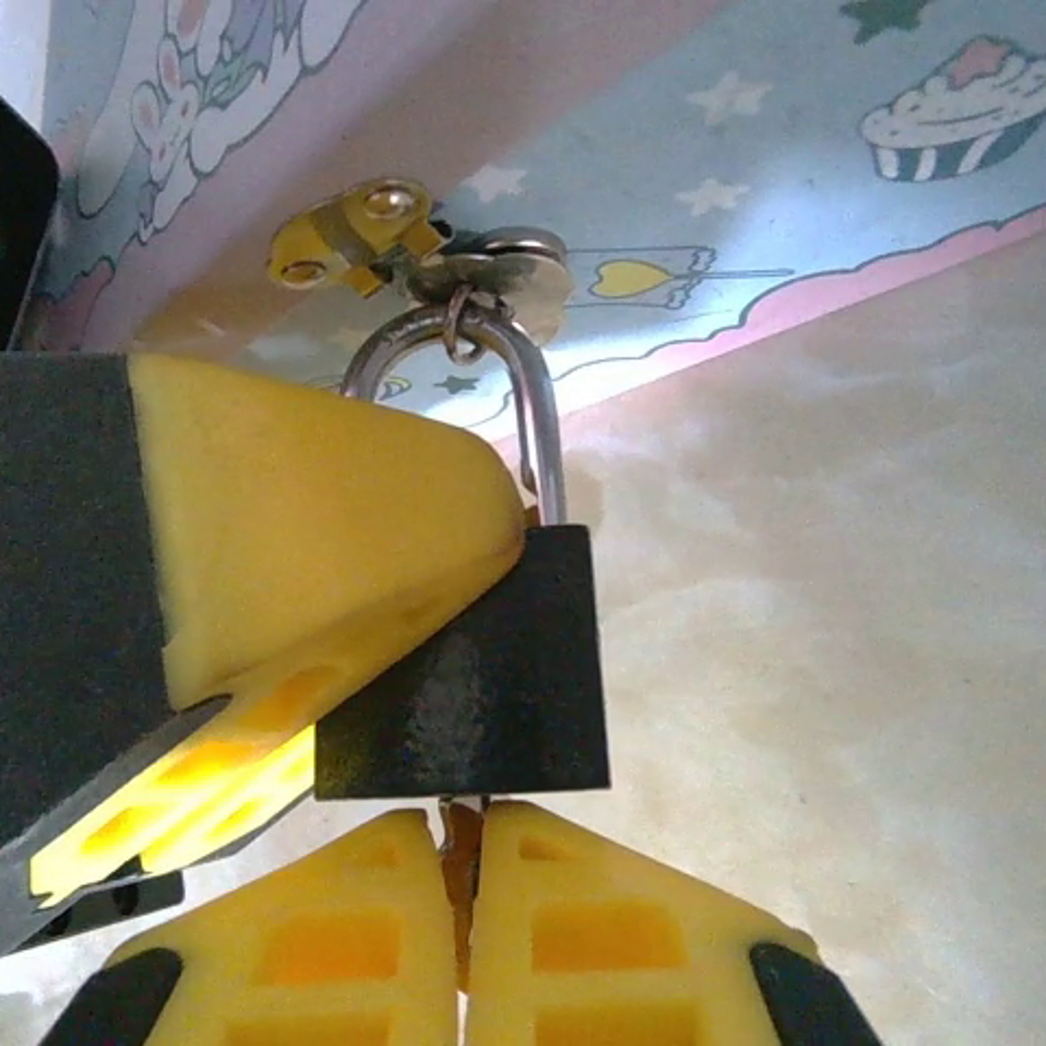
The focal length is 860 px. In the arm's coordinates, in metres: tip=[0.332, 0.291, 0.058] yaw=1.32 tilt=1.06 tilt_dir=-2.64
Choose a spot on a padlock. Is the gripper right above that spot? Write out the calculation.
Padlock: pixel (493, 709)
Going straight down, the gripper lands at: (693, 828)
Gap right in the image ≈ 0.012 m, ignoring height (the point only appears left of the landing spot because of the viewpoint)
Gap up in the image ≈ 0.014 m
Image right, in the arm's axes = (cos(yaw), sin(yaw)) = (cos(1.32), sin(1.32)) = (0.248, 0.969)
Image up, in the arm's axes = (-sin(yaw), cos(yaw)) = (-0.969, 0.248)
Move = gap right · image right + gap up · image up = 0.012 · (0.248, 0.969) + 0.014 · (-0.969, 0.248) = (-0.011, 0.015) m
Goal = tip + move = (0.332, 0.291) + (-0.011, 0.015) = (0.321, 0.306) m
Length of the move = √((-0.011)² + 0.015²) = 0.019 m
Lined up (within 0.02 m)? 0.019 < 0.02, so yes
